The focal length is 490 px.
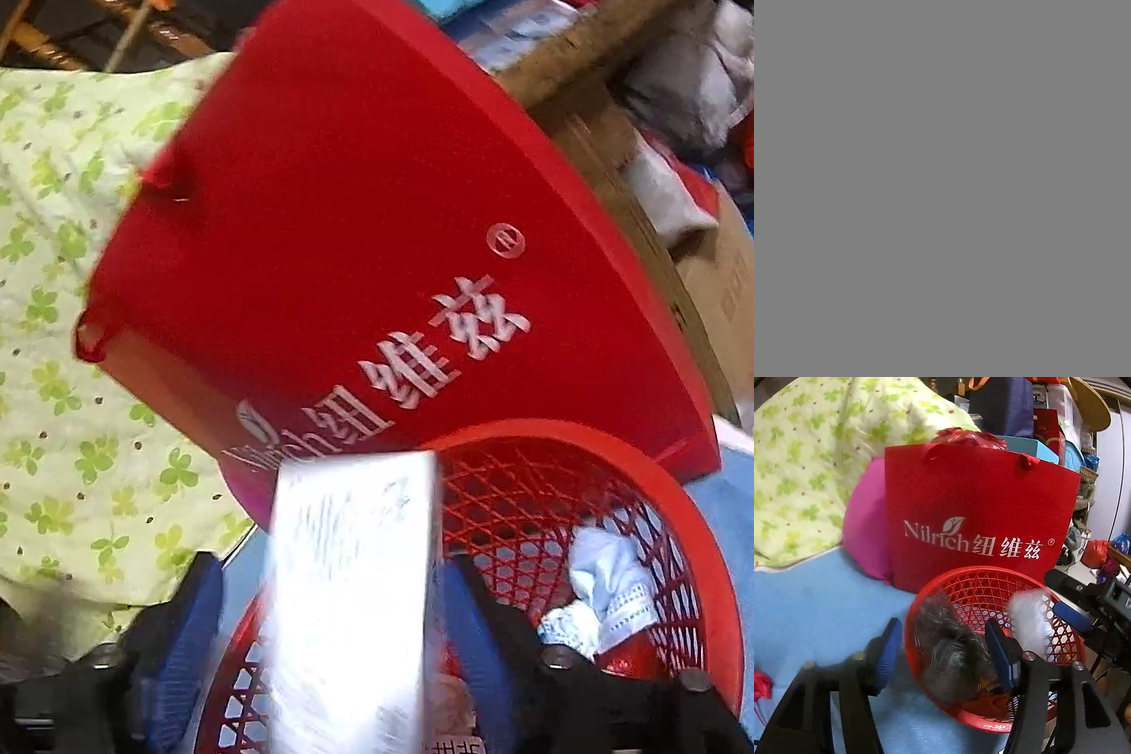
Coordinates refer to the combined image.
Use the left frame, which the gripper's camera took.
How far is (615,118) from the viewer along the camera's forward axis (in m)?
0.47

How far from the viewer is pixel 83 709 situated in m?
0.05

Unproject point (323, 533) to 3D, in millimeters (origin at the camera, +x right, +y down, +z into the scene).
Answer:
(-13, 39, 117)

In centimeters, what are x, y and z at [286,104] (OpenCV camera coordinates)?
(-3.1, -10.6, 16.5)

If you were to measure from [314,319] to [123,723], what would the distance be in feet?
0.60

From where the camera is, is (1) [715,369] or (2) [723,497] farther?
(1) [715,369]

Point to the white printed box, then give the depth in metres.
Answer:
[351,650], 0.099 metres

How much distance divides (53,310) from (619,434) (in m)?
1.16

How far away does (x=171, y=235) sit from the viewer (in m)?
0.20

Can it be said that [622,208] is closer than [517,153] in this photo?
No

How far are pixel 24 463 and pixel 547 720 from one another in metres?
1.26

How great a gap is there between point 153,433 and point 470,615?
1061mm

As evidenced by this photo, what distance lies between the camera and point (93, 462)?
38.71 inches

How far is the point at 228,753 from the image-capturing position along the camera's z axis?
17.7cm

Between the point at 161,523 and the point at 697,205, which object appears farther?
the point at 161,523

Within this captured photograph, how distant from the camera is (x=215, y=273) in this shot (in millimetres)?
207

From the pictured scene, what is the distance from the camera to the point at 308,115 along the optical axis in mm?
167

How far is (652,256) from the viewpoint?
472mm
